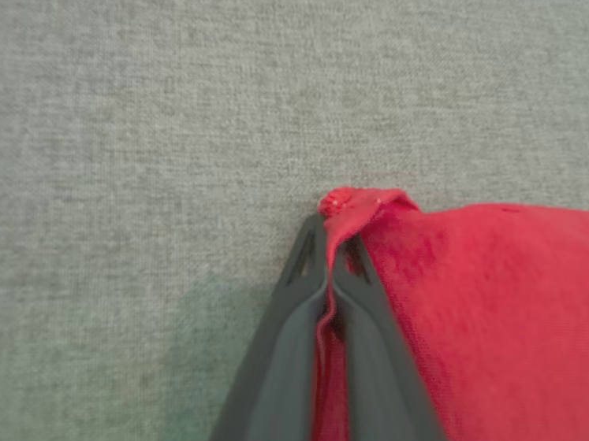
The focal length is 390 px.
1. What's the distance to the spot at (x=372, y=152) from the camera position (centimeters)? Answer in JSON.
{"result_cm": 10.1}
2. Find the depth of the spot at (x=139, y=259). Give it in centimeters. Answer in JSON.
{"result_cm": 8.5}
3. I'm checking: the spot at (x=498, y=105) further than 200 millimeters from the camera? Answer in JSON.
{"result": false}
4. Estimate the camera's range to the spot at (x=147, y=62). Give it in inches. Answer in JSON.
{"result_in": 3.8}
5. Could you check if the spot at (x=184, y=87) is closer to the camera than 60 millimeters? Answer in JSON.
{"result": false}
